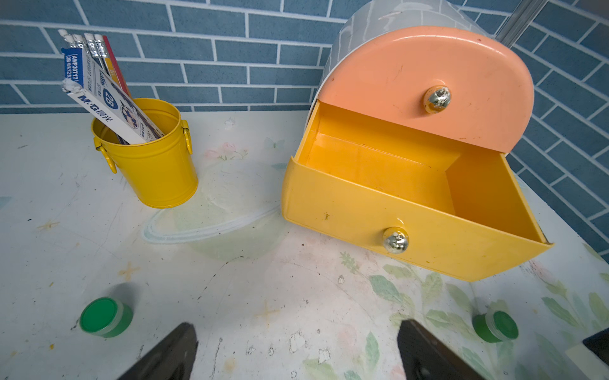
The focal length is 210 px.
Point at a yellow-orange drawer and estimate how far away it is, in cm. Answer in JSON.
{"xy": [375, 174], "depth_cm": 29.7}
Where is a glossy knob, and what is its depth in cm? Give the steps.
Position in the image: (394, 235)
Edges: (396, 227), (396, 254)
Size in the image = 254 - 227 = 27 px
Actual size ≈ 2.3 cm
Depth = focal length × actual size / size in the image = 210 × 2.3 / 27 = 17.9 cm
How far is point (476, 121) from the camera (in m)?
0.216
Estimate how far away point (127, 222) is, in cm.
31.1
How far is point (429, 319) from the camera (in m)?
0.302
